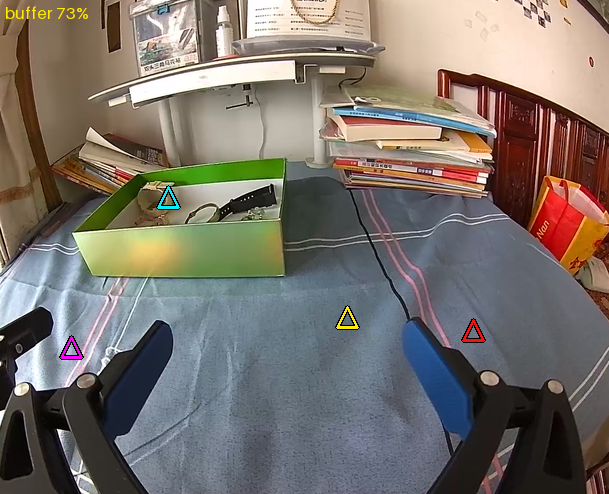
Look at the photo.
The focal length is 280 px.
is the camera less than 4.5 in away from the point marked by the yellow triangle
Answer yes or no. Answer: No
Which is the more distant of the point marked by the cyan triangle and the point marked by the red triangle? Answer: The point marked by the cyan triangle
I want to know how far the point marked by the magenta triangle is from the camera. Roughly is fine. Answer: 8 in
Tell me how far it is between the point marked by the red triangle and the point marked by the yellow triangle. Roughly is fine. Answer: 5 in
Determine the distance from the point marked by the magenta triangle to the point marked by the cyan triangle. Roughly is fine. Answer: 11 in
